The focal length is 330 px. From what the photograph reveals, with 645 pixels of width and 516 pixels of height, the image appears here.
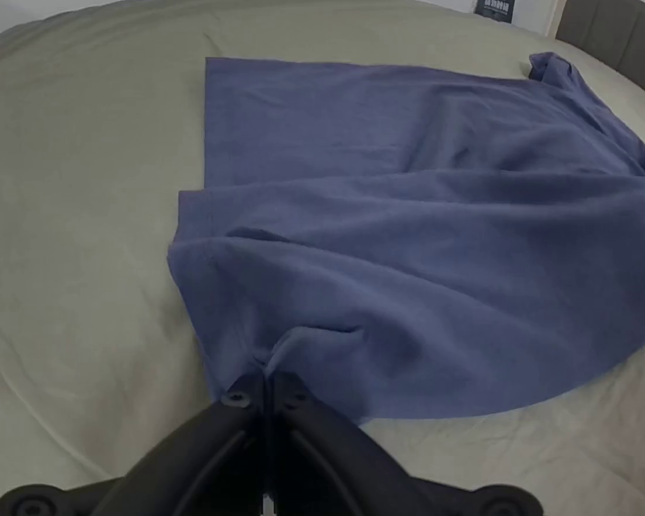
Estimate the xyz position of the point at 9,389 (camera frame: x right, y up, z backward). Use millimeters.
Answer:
(-129, -61, -90)

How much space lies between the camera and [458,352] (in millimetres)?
136

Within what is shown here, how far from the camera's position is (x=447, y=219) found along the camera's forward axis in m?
0.171

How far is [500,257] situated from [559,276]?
43 millimetres

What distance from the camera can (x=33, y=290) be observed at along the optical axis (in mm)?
116

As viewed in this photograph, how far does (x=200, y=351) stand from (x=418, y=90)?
0.264m

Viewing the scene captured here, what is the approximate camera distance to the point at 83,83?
232 mm

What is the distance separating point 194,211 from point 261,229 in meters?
0.038

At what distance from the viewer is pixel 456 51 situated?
391mm

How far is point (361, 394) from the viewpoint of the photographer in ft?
0.413

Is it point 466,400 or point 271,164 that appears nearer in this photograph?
point 466,400

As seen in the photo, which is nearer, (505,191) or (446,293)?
(446,293)

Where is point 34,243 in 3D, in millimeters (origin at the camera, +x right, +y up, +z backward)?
(-150, 5, -129)

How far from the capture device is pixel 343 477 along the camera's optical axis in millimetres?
63

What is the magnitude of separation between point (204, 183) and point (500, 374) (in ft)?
0.586

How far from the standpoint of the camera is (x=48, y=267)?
0.124 meters

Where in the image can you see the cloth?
(402, 218)
